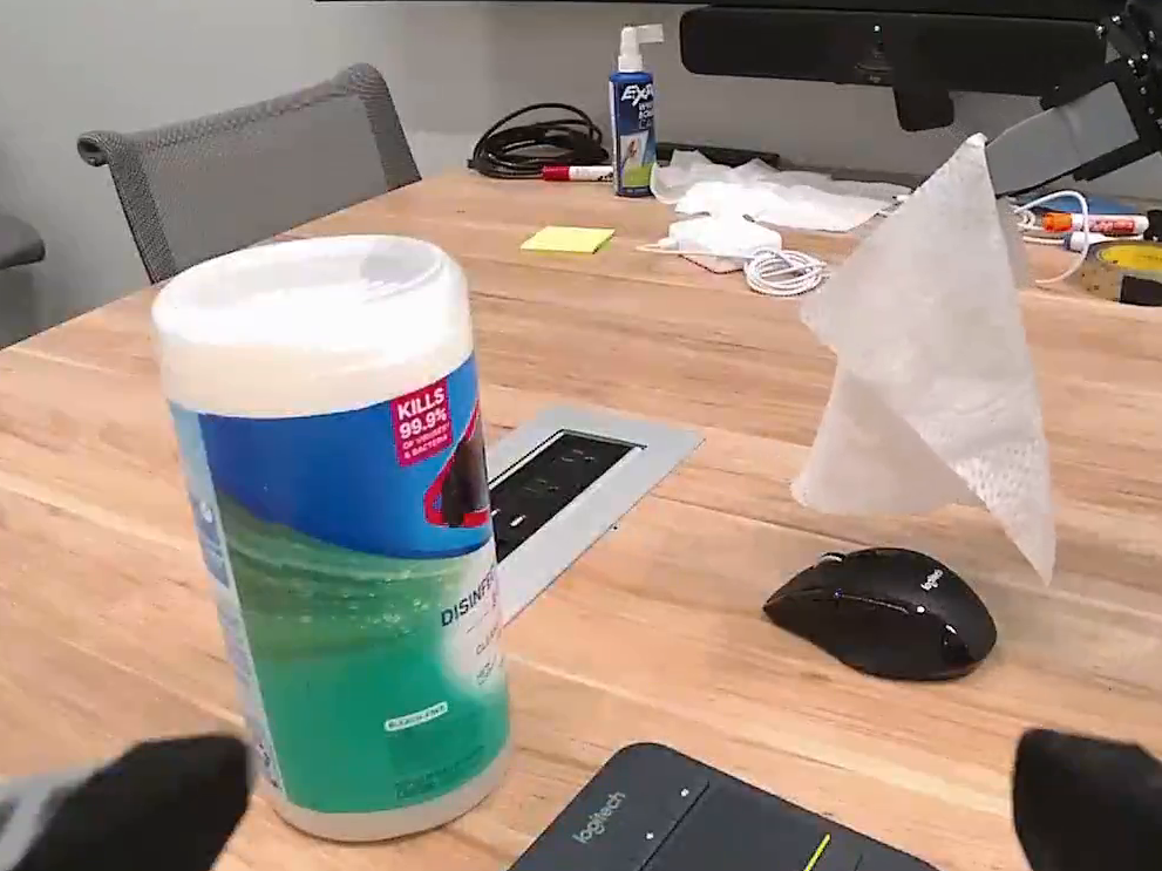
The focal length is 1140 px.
Input: Which side of centre would the disinfecting wipe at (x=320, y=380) appear on in a copy of this photo wrongly mirrored left-to-right twice, right or left?
Output: left
Input: Suppose the disinfecting wipe was accidentally set down in the black Logitech mouse's spot. To return it, should it go left or right in this view?
Output: left
Input: With view-space z negative in front of the camera, would the black Logitech mouse or the disinfecting wipe have a z of smaller magnitude? Answer the disinfecting wipe or the black Logitech mouse.
Output: the disinfecting wipe
Input: If you stood opposite the camera facing the lens, which side is the black Logitech mouse on, right or left?
Output: left
